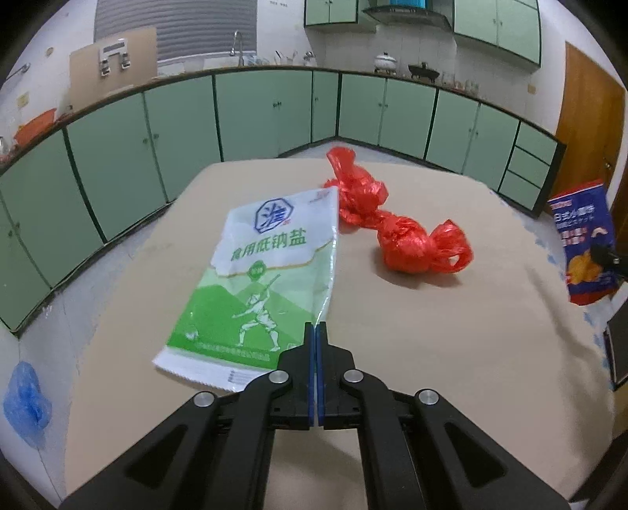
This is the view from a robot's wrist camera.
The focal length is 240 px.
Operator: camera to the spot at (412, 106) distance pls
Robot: 1579mm
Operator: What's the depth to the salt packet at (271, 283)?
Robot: 177mm
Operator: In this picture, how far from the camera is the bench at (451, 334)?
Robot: 161mm
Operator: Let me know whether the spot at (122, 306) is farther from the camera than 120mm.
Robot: yes
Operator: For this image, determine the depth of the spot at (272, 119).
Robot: 1486mm
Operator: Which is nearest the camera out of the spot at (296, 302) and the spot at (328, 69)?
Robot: the spot at (296, 302)
